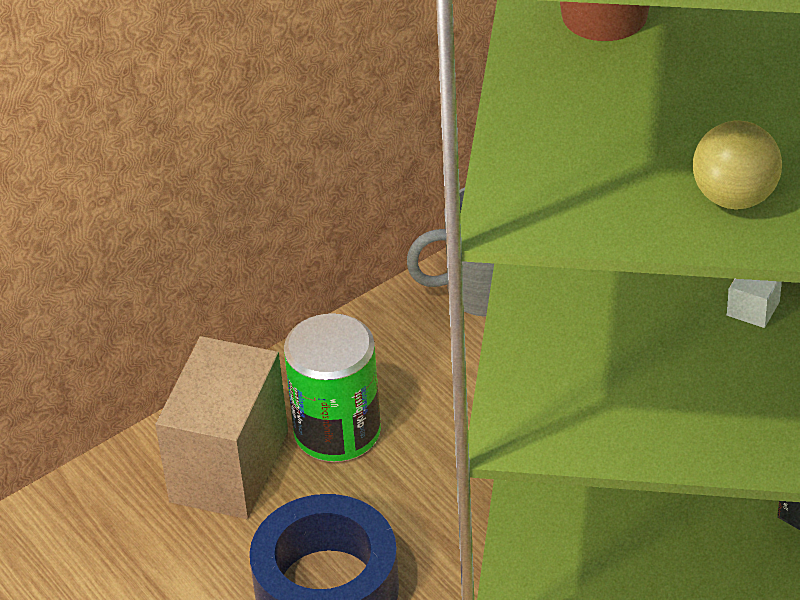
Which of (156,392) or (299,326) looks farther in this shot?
(156,392)

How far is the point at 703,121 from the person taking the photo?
1566 millimetres

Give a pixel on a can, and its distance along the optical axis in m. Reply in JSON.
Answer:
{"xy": [333, 387], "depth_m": 1.876}

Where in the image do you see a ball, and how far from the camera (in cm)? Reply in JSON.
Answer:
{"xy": [737, 164], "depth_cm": 146.4}

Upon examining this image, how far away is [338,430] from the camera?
191.4 centimetres

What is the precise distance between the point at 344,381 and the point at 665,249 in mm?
459

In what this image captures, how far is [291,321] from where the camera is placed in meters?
2.320

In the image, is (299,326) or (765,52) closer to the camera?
(765,52)

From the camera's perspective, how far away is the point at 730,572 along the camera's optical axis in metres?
1.835

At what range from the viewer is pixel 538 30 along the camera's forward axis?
1642 millimetres

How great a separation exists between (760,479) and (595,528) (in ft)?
0.898

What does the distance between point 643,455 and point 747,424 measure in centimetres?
8.0

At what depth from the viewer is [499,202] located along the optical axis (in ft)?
4.982

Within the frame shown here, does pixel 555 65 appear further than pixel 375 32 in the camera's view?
No

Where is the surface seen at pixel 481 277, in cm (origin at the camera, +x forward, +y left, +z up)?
(202.4, -7.1, 2.0)

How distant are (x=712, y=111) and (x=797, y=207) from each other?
10.7 centimetres

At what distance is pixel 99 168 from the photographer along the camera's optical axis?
6.659 ft

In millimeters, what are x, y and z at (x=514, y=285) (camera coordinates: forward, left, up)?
(1767, -87, 11)

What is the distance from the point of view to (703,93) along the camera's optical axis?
1586 mm
